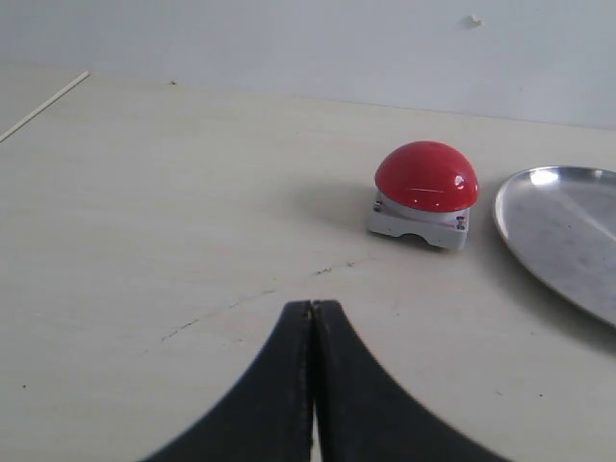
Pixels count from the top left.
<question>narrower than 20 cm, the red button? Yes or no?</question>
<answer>Yes.</answer>
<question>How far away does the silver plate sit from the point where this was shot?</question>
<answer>About 46.4 cm.</answer>
